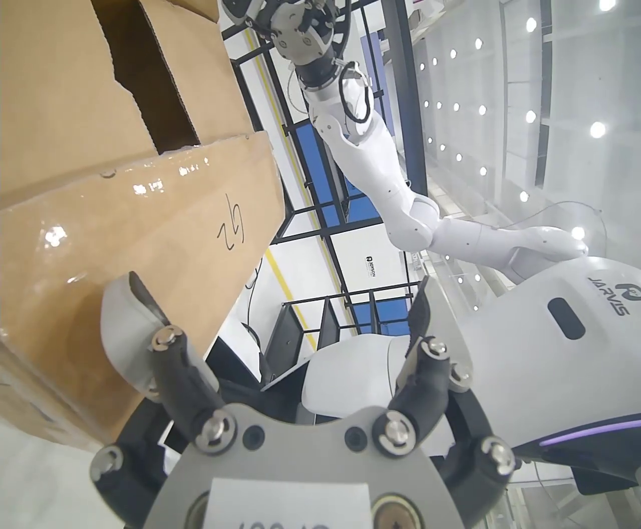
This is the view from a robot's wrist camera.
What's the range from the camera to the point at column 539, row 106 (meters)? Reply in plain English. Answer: Its depth is about 3.62 m.
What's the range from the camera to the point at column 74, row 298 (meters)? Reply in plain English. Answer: Its depth is about 0.09 m.
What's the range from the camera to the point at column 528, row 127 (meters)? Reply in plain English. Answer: Its depth is about 3.83 m.
